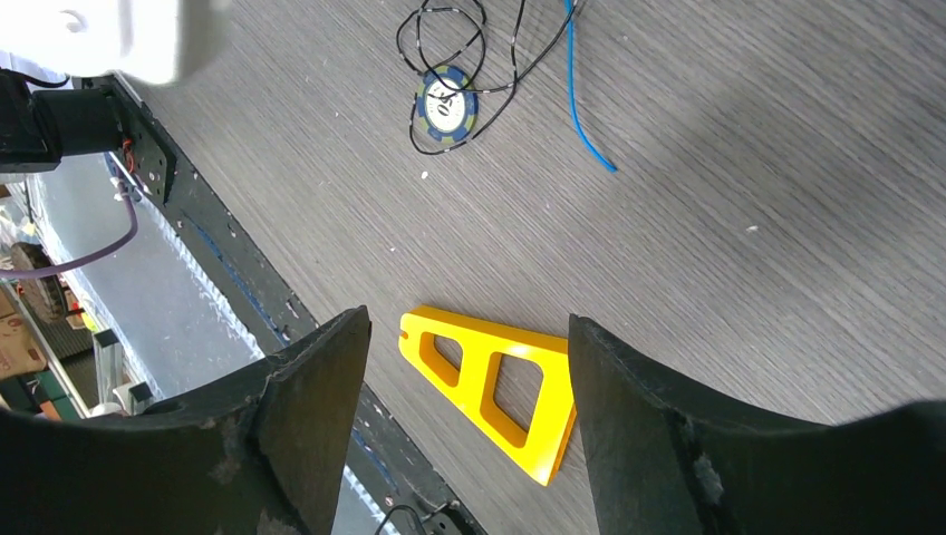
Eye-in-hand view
Camera-to-blue-rimmed chip at (444, 106) range?
1. 13 cm 2. 26 cm 3. 50 cm 4. 7 cm
Answer: 2
does the gripper's pointing line pass within 4 cm of the blue-rimmed chip at (444, 106)
1. No 2. Yes
Answer: 2
